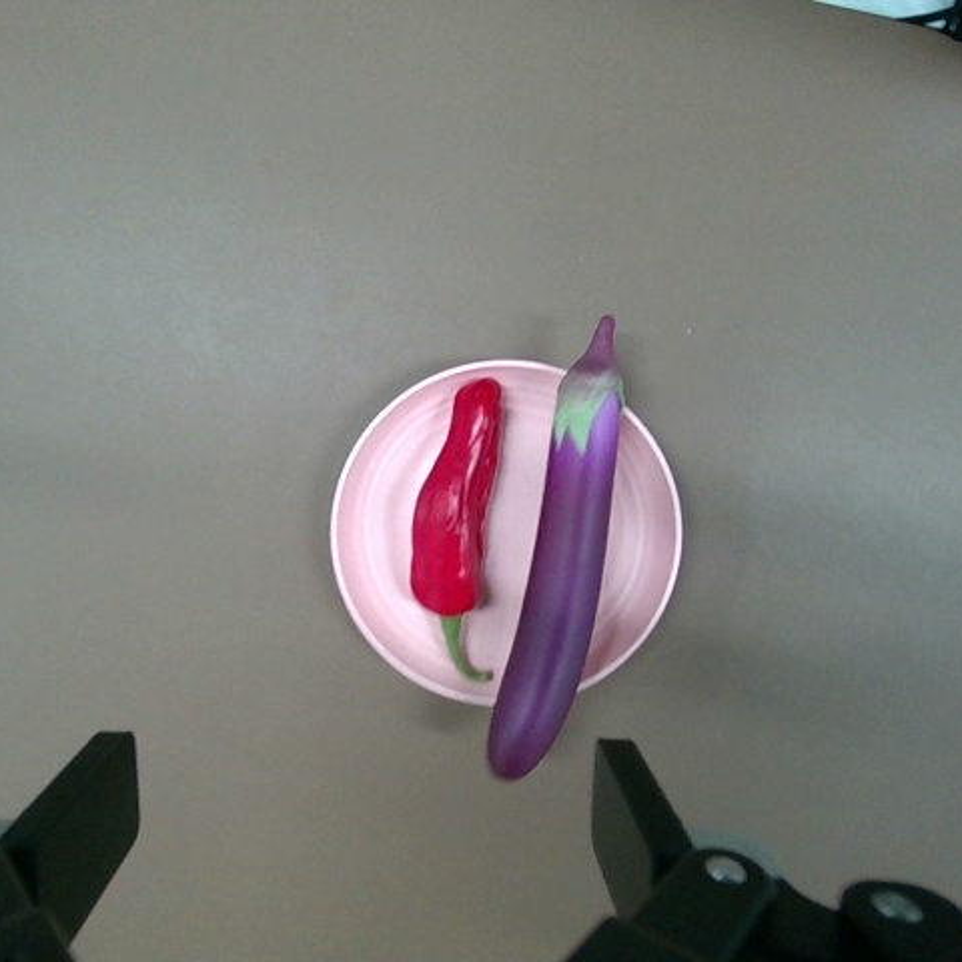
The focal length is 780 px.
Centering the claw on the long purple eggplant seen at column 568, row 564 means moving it 0.090m right and 0.002m up.
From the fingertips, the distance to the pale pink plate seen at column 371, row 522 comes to 0.299m.
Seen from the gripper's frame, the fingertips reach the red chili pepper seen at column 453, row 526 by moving 0.031m right, 0.019m up and 0.268m forward.
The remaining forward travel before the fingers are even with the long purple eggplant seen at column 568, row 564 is 0.244m.
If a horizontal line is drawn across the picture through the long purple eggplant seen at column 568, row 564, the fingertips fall below it.
